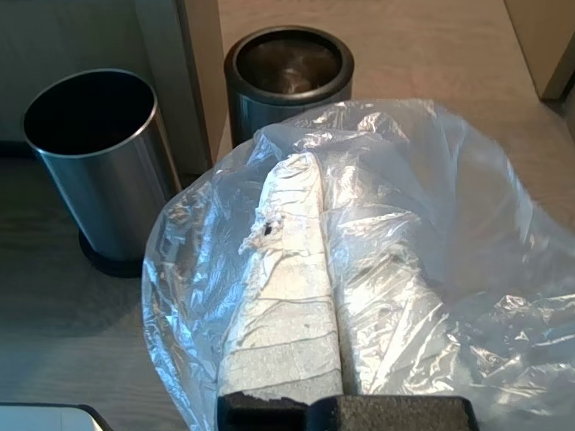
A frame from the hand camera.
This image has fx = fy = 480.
### How far apart are the spot at pixel (x=570, y=26) and the spot at pixel (x=235, y=6) in real space, point to point (millimeters)?
910 mm

### How far does the camera sit from the spot at pixel (x=110, y=203) (millimeters)?
722 mm

### The spot at pixel (x=235, y=86) and the spot at pixel (x=494, y=119): distance (millimeters)?
685 mm

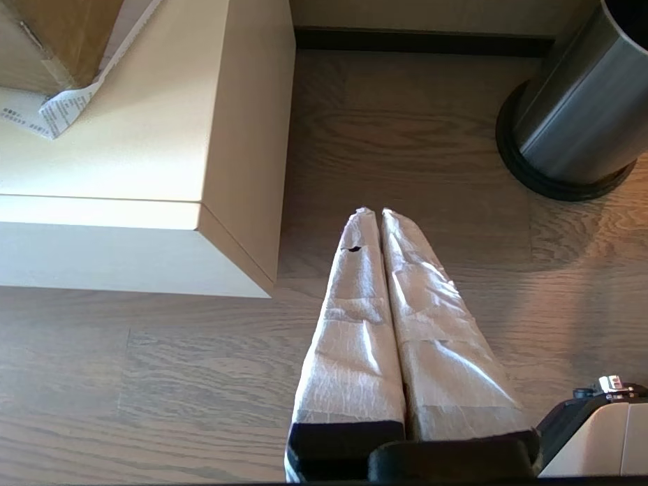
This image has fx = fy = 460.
### How far apart are the bin @ (x=595, y=109) and the spot at pixel (x=577, y=459) in real space, point to point (millimeters)?
403 mm

### How far does the camera sit from the bin @ (x=595, y=109) (millimeters)?
542 mm

### The spot at pixel (x=241, y=200) and the spot at pixel (x=325, y=98): distance (millimeters)?
467 mm

